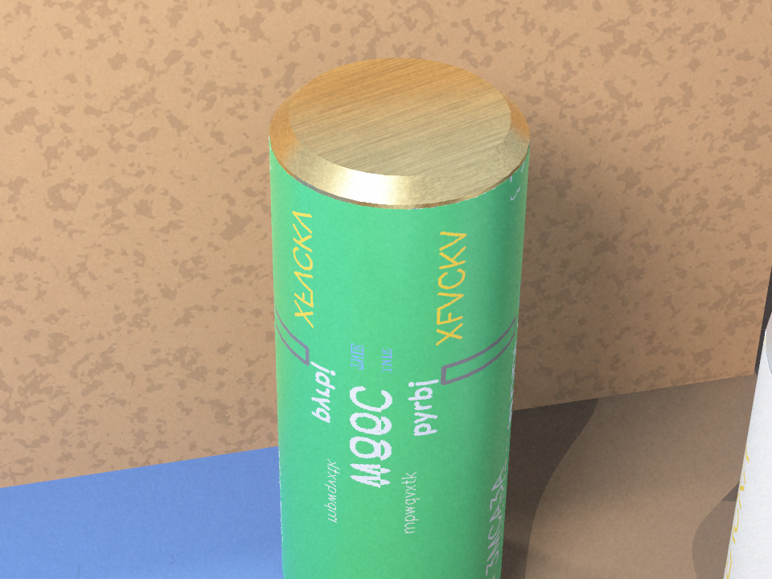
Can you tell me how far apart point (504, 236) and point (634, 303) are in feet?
0.421

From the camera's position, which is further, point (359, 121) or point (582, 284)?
point (582, 284)

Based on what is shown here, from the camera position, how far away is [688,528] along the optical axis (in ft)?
1.572

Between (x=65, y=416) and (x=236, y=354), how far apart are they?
4.6cm

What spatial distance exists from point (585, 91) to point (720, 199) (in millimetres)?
54

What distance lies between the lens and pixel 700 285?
1.650ft

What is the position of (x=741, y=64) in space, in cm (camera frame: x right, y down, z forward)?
(8.7, -5.5, 46.3)

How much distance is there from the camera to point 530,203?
0.473 m

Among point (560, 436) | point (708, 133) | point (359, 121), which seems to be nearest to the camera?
point (359, 121)

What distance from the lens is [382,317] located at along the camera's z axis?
0.380m

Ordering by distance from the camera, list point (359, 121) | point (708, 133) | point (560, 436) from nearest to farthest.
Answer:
1. point (359, 121)
2. point (708, 133)
3. point (560, 436)

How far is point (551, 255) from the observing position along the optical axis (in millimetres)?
485

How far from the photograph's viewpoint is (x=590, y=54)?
1.478 feet

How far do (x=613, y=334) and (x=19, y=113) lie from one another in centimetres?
17.3

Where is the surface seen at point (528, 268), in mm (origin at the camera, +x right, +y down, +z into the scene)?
(37, -5, 486)

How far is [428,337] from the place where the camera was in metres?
0.384

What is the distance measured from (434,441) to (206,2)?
0.109m

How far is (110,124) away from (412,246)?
9.6cm

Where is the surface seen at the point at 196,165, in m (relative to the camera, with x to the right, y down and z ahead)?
(-0.044, -0.029, 0.443)

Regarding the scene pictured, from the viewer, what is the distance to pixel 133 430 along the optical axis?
0.487 meters

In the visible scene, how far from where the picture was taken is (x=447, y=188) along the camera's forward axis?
365mm

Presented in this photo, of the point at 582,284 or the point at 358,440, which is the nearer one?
the point at 358,440

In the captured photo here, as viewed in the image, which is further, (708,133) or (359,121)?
(708,133)
